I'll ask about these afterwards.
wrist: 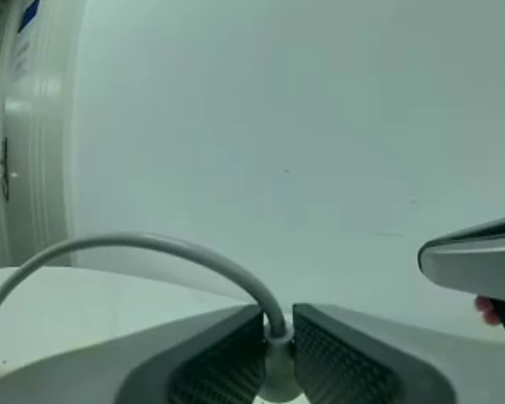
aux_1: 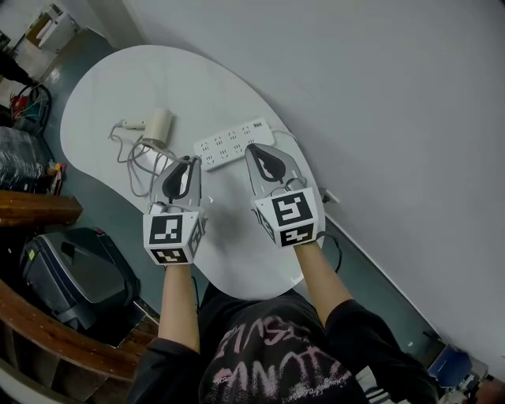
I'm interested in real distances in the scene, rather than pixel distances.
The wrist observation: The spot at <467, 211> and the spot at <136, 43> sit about 0.730 meters from each other.
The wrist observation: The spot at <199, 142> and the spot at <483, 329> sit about 0.581 meters from each other.
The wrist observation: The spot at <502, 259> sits 0.097 meters from the camera.
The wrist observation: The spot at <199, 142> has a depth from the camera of 0.474 meters.
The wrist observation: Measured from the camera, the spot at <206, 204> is 0.487 meters away.
